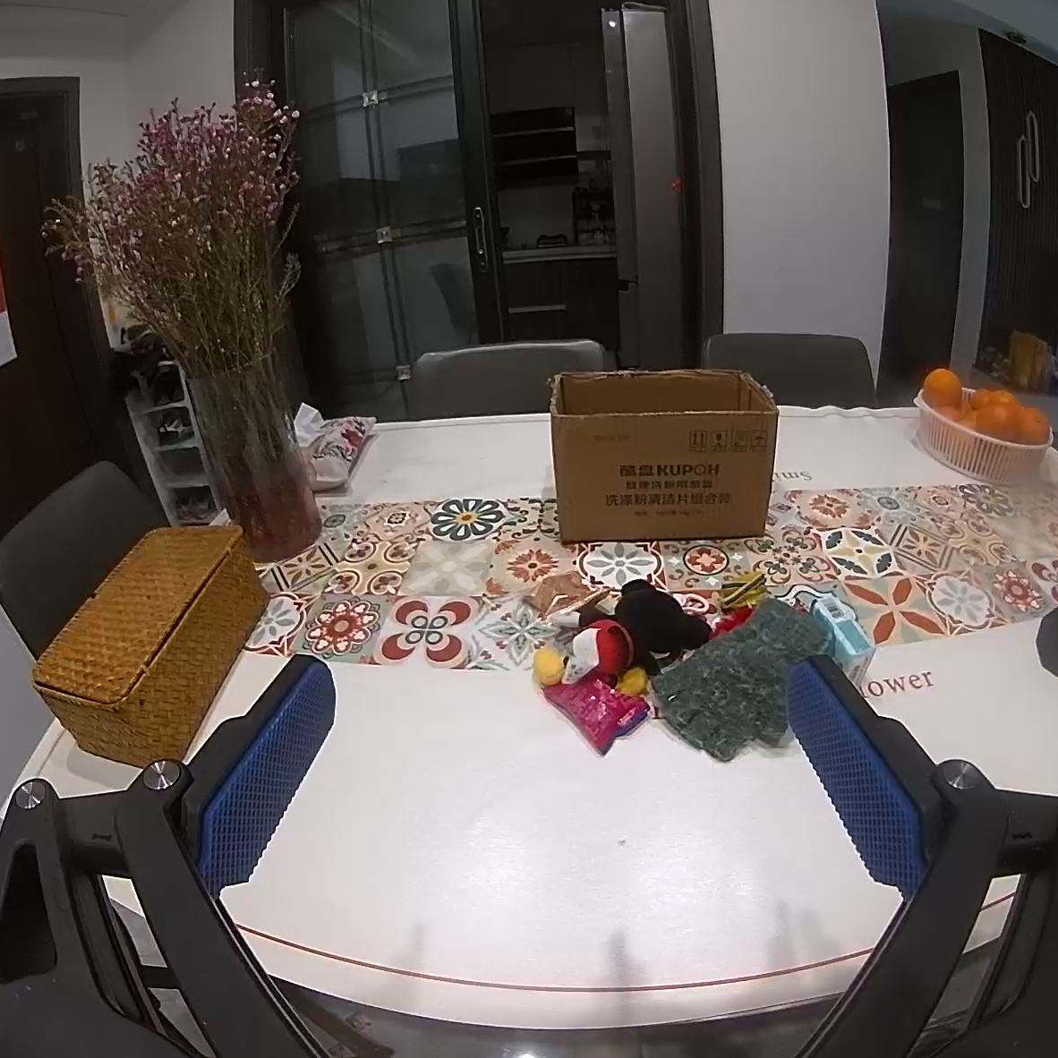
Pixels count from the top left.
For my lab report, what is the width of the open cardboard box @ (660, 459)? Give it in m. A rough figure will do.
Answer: 0.23 m, roughly.
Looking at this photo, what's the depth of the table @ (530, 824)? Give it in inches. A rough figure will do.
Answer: The table @ (530, 824) sits about 13 in away.
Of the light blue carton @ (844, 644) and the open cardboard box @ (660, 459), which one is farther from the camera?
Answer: The open cardboard box is further.
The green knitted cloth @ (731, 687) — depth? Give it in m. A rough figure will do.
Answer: Close to 0.37 m.
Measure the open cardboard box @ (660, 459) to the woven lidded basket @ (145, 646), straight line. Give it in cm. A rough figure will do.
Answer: It comes to 52 cm.
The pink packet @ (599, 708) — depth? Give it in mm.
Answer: Close to 395 mm.
